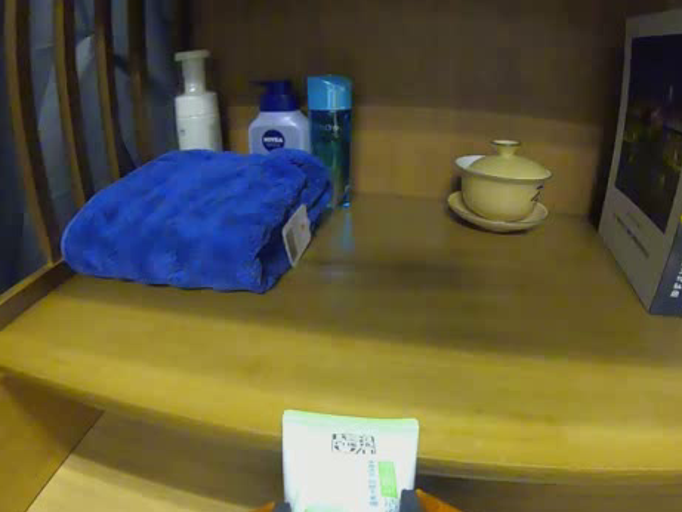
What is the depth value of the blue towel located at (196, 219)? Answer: Approximately 32.9 centimetres
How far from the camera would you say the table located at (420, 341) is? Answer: Approximately 28.1 centimetres
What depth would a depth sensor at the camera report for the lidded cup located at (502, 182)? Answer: Approximately 41.1 centimetres
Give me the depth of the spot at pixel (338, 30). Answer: Approximately 47.8 centimetres
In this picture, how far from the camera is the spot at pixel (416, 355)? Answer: Approximately 26.7 centimetres
